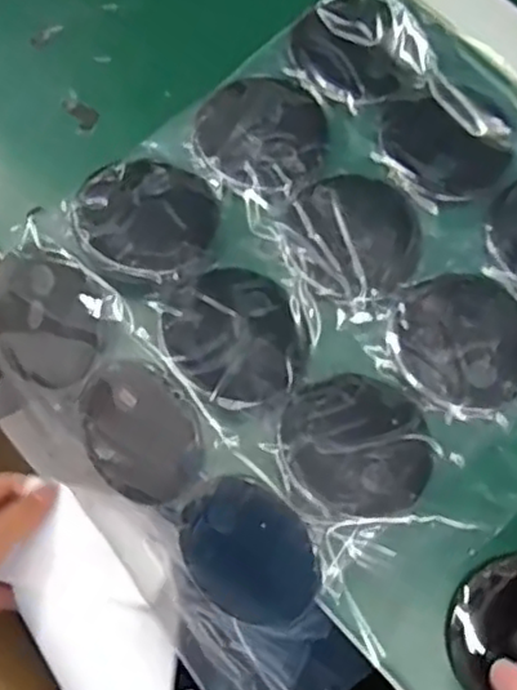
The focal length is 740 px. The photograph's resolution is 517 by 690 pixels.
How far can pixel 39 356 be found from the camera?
39.9 cm

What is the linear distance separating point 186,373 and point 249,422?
4.0 cm

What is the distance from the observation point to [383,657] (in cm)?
33.8

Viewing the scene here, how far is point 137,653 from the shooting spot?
0.422m

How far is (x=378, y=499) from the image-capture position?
13.76 inches

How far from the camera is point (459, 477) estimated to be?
36.1cm

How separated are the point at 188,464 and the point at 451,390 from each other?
14.0 cm

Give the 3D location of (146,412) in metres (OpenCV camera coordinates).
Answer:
(-0.057, 0.034, 0.376)

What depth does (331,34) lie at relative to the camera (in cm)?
45.0

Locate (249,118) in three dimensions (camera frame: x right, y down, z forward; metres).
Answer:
(-0.005, -0.131, 0.432)

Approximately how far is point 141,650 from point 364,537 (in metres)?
0.162

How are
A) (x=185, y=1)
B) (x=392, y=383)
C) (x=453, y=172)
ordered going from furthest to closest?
(x=185, y=1) > (x=453, y=172) > (x=392, y=383)

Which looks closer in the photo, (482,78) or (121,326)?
(121,326)

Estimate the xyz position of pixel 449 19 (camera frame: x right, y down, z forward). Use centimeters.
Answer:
(11.9, -20.2, 46.4)

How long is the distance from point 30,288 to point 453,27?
0.980 feet

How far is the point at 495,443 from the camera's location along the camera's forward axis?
370 millimetres

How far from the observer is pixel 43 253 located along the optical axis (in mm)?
385

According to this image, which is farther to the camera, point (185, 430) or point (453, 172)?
point (453, 172)

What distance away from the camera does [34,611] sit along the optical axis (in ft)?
1.478

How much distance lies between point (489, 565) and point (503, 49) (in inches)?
12.05

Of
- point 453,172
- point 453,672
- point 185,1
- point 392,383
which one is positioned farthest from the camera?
point 185,1

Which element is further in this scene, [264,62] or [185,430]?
[264,62]

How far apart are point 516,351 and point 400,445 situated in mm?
84
